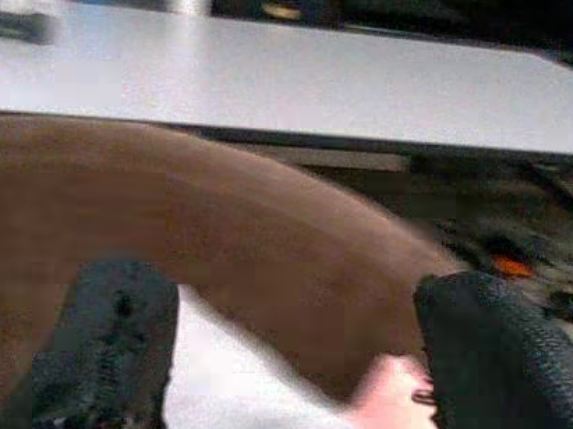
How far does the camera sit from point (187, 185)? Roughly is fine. 488 mm
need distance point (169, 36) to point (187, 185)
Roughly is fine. 540 mm
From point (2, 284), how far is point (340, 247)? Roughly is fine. 283 mm
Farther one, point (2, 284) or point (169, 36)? point (169, 36)
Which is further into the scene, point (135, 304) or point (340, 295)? point (340, 295)
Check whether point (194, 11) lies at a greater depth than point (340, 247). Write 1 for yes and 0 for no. 1
